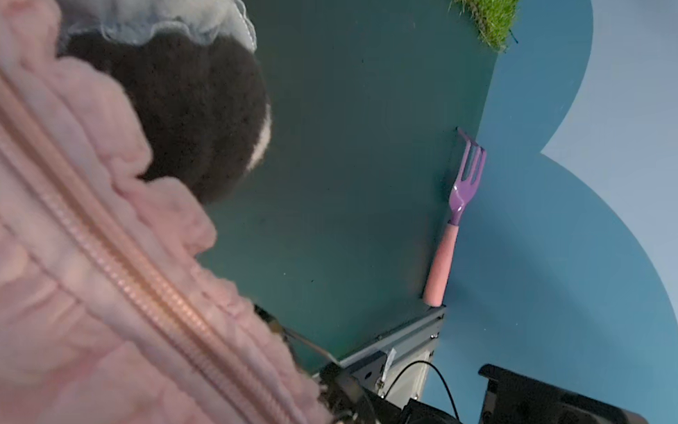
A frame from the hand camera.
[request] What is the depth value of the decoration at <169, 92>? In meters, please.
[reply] About 0.126 meters.
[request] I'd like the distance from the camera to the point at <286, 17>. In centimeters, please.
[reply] About 26.4 centimeters.
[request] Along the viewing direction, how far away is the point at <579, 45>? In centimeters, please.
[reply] About 59.4 centimeters.
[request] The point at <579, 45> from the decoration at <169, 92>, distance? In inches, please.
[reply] About 24.1 inches.
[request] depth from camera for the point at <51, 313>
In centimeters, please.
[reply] About 7.5 centimeters.
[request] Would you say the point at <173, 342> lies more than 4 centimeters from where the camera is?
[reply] Yes.
